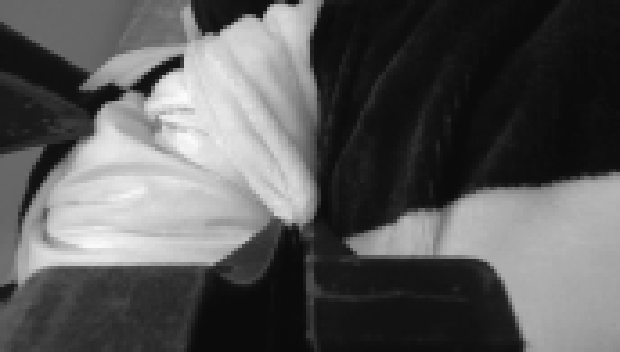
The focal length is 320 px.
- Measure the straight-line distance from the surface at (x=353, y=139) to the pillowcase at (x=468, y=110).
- Around 0.045 meters.
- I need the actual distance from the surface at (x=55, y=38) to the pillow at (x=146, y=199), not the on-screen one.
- Around 0.576 meters.
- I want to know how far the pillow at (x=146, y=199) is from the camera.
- Around 0.135 meters.
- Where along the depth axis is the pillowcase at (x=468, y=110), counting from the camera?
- Around 0.120 meters.
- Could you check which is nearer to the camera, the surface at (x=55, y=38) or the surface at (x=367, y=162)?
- The surface at (x=367, y=162).
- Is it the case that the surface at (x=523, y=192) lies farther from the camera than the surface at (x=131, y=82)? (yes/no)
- No.
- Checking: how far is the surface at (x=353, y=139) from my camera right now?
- Around 0.130 meters.
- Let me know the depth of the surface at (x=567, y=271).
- Around 0.102 meters.
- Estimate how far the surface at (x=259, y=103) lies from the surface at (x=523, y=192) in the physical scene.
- Around 0.106 meters.
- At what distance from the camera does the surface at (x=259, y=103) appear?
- Around 0.135 meters.
